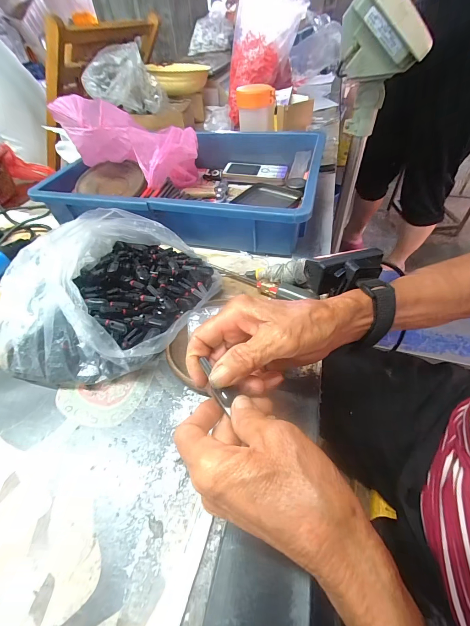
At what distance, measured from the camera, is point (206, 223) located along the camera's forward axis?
1.339 feet

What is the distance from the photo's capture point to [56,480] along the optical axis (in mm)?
241

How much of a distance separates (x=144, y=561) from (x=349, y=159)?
0.849 meters

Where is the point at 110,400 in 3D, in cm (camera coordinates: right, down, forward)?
(-12.4, 8.7, 28.8)

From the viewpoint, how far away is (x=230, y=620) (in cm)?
17.3

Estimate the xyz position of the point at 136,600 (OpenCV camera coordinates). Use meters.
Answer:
(-0.064, 0.186, 0.188)

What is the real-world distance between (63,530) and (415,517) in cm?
31.2

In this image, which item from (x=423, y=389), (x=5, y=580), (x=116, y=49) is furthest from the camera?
(x=116, y=49)

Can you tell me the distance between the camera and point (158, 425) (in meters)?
0.268

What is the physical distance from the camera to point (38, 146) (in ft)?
3.697

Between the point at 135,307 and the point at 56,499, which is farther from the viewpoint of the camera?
the point at 135,307

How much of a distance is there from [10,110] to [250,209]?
125.9cm

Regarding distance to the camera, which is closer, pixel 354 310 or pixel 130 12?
pixel 354 310

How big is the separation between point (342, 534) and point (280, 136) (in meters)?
0.583

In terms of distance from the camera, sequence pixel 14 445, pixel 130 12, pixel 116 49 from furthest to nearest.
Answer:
pixel 130 12 → pixel 116 49 → pixel 14 445

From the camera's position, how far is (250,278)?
15.21 inches

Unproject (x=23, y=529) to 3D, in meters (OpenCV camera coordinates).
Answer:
(-0.161, 0.164, 0.221)

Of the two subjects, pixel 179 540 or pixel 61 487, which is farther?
pixel 61 487

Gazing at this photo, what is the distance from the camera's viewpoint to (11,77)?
1035 mm

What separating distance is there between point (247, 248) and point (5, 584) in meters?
0.397

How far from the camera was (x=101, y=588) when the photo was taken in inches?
7.63

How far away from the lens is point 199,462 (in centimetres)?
14.8

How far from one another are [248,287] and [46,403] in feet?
0.840
